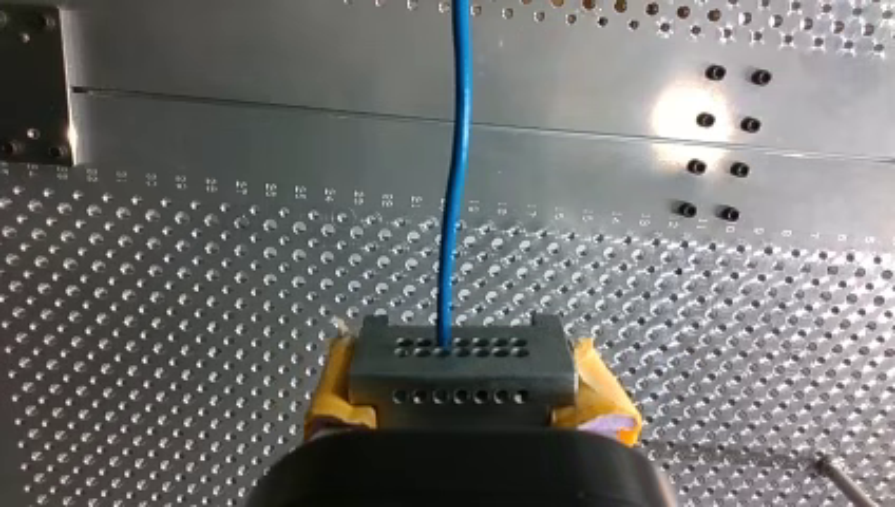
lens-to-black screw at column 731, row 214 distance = 44.0 centimeters
